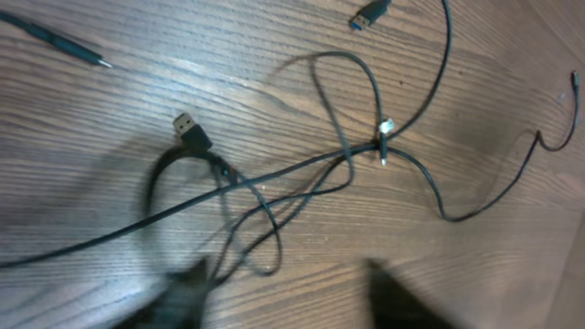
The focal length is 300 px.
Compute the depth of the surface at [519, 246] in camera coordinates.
Around 57.7 centimetres
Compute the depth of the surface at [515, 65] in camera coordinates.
Around 42.6 centimetres
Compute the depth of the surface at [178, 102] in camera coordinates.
Around 20.9 centimetres
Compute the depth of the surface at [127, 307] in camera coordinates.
Around 22.2 centimetres
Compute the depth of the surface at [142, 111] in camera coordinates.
Around 19.9 centimetres
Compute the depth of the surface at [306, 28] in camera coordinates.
Around 24.6 centimetres
